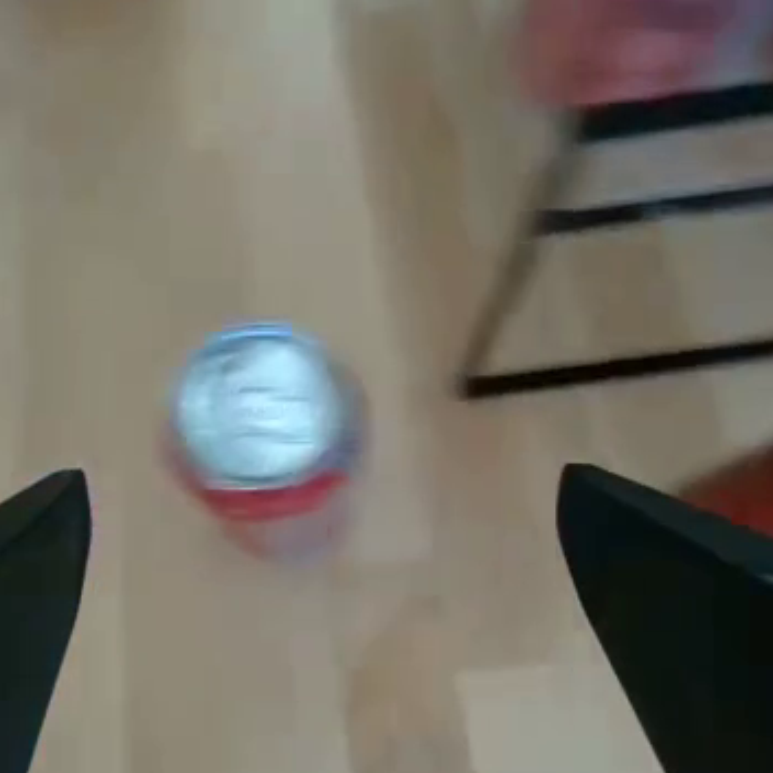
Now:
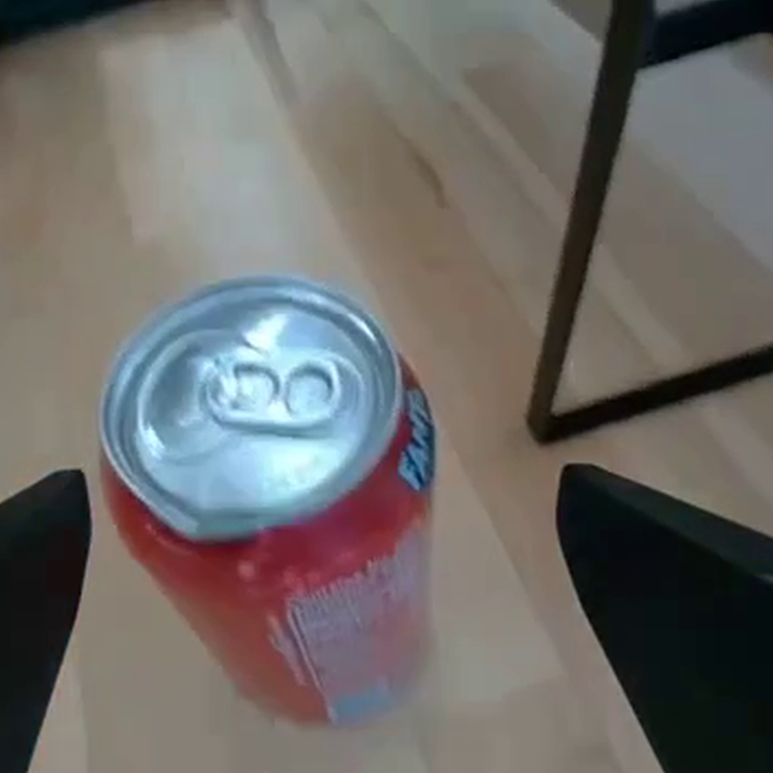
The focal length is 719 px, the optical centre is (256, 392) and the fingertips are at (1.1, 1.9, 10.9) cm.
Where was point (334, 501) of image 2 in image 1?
[298, 481]
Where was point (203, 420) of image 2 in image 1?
[229, 417]
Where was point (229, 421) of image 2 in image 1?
[245, 424]
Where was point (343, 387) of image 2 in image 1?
[317, 412]
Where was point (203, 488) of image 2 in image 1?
[221, 460]
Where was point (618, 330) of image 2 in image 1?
[545, 319]
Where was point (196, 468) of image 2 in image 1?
[219, 446]
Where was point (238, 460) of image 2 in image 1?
[246, 446]
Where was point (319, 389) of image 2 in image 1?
[302, 411]
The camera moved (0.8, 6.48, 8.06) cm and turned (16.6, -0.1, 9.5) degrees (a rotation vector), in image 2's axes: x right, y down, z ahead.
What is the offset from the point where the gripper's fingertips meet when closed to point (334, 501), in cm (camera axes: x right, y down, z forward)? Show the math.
In image 1: (298, 481)
Lens distortion: small
With the camera's turn undone = (298, 481) rotated by (-16.6, 0.1, -9.5) degrees = (336, 697)
Parallax in y = 697 − 501 = 196 px
Pixels from centre = 697 − 392 = 305 px
Depth = (focal length × move down − pixels from centre × move ahead) ÷ parallax = (719 × 6.48 − 305 × 8.06) ÷ 196 = (4659.12 − 2458.3) ÷ 196 = 2200.82 ÷ 196 = 11.2 cm
Right of the camera = (x − centre x) × depth ÷ focal length = (334 − 256) × 11.2 ÷ 719 = 1.2 cm
Down from the camera = (y − centre y) × depth ÷ focal length = (501 − 392) × 11.2 ÷ 719 = 1.7 cm
From the fingertips = (right, down, depth) − fingertips = (1.2, 1.7, 11.2) − (1.1, 1.9, 10.9) = (0.1, -0.2, 0.3) cm
Would closing now pinch that exact spot? yes
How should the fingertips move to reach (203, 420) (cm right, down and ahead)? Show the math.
In image 1: (229, 417)
Lens distortion: small
With the camera's turn undone = (229, 417) rotated by (-16.6, 0.1, -9.5) degrees = (252, 637)
Parallax in y = 637 − 420 = 217 px
Pixels from centre = 637 − 392 = 245 px
Depth = (focal length × move down − pixels from centre × move ahead) ÷ parallax = (719 × 6.48 − 245 × 8.06) ÷ 217 = (4659.12 − 1974.7) ÷ 217 = 2684.42 ÷ 217 = 12.4 cm
Right of the camera = (x − centre x) × depth ÷ focal length = (203 − 256) × 12.4 ÷ 719 = -0.9 cm
Down from the camera = (y − centre y) × depth ÷ focal length = (420 − 392) × 12.4 ÷ 719 = 0.5 cm
From the fingertips = (right, down, depth) − fingertips = (-0.9, 0.5, 12.4) − (1.1, 1.9, 10.9) = (-2.0, -1.4, 1.5) cm
Would closing now pinch that exact spot? no
